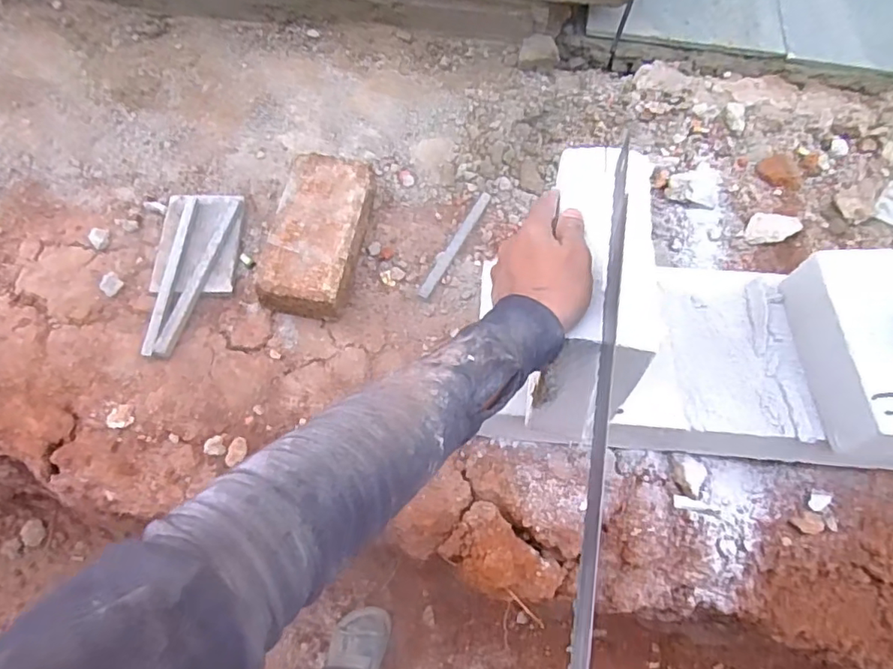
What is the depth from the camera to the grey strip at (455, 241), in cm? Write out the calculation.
Edge pixels: (487, 192), (420, 297)
Real size across the line of sight ~ 16.8 cm
Size in the image = sqrt((487 - 420)**2 + (297 - 192)**2) = 125 px
Focal length ~ 570 px
Distance from the camera = focal length * real size / size in the image = 570 * 16.8 / 125 = 76.6 cm
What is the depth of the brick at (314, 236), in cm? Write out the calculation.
Edge pixels: (335, 157), (293, 314)
Real size across the line of sight ~ 20.8 cm
Size in the image = sqrt((335 - 293)**2 + (314 - 157)**2) = 163 px
Distance from the camera = focal length * real size / size in the image = 570 * 20.8 / 163 = 72.7 cm
